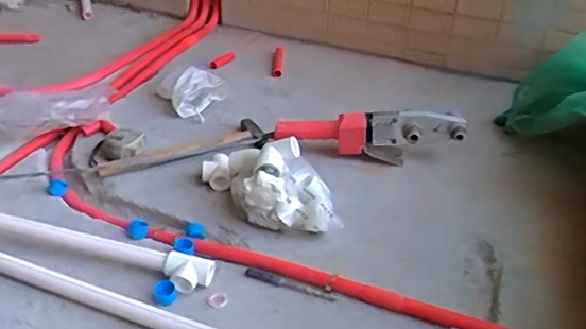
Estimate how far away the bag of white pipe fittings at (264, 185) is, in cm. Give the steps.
Edge pixels: (202, 181), (324, 182)
Actual size ~ 19.5 cm
Apparent size = sqrt((324 - 202)**2 + (182 - 181)**2) = 122 px
Focal length ~ 600 px
Distance from the camera = focal length * actual size / apparent size = 600 * 19.5 / 122 = 95.9 cm
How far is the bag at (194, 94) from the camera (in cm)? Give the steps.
Edge pixels: (207, 71), (184, 118)
Actual size ~ 10.9 cm
Apparent size = sqrt((207 - 184)**2 + (118 - 71)**2) = 52 px
Distance from the camera = focal length * actual size / apparent size = 600 * 10.9 / 52 = 125.8 cm
